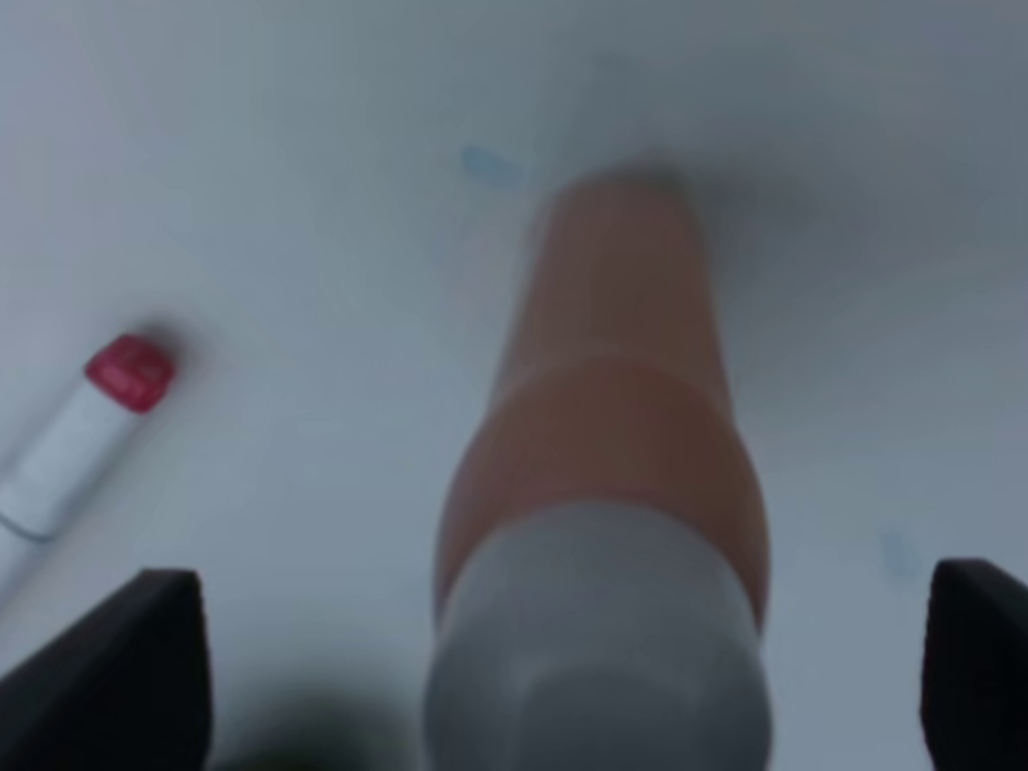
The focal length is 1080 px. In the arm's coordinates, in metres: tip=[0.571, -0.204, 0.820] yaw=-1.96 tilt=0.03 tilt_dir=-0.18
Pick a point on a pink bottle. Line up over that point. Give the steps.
Pink bottle: pixel (614, 325)
Going straight down, the gripper lands at: (554, 323)
Gap right in the image ≈ 0.006 m
Gap up in the image ≈ 0.024 m
Image right, in the arm's axes = (cos(yaw), sin(yaw)) = (cos(-1.96), sin(-1.96)) = (-0.379, -0.925)
Image up, in the arm's axes = (-sin(yaw), cos(yaw)) = (0.925, -0.379)
Move = gap right × image right + gap up × image up = 0.006 × (-0.379, -0.925) + 0.024 × (0.925, -0.379) = (0.020, -0.015) m
Goal = tip + move = (0.571, -0.204) + (0.020, -0.015) = (0.591, -0.219) m
Distance to move = √(0.020² + (-0.015)²) = 0.025 m
Already lined up (within 0.02 m)? 0.025 ≥ 0.02, so no
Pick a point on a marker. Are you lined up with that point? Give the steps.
Marker: pixel (18, 510)
Going straight down, the gripper lands at: (554, 323)
Gap right in the image ≈ -0.109 m
Gap up in the image ≈ -0.038 m
Image right, in the arm's axes = (cos(yaw), sin(yaw)) = (cos(-1.96), sin(-1.96)) = (-0.379, -0.925)
Image up, in the arm's axes = (-sin(yaw), cos(yaw)) = (0.925, -0.379)
Move = gap right × image right + gap up × image up = -0.109 × (-0.379, -0.925) + (-0.038) × (0.925, -0.379) = (0.006, 0.115) m
Goal = tip + move = (0.571, -0.204) + (0.006, 0.115) = (0.577, -0.089) m
Distance to move = √(0.006² + 0.115²) = 0.115 m
Lined up (within 0.02 m)? 0.115 ≥ 0.02, so no
